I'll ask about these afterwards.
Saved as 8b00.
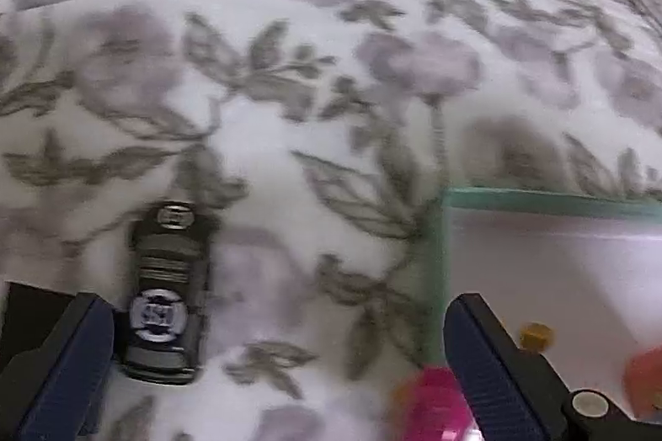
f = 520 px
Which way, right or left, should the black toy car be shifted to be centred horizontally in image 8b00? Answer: right
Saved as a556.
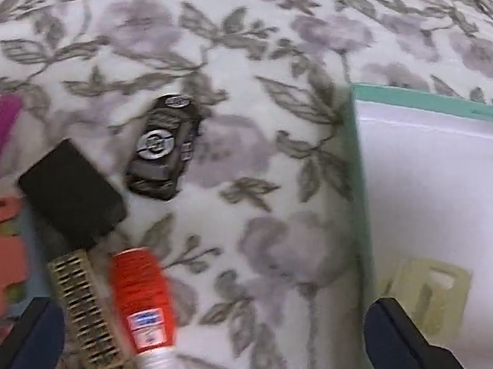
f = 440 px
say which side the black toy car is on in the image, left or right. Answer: left
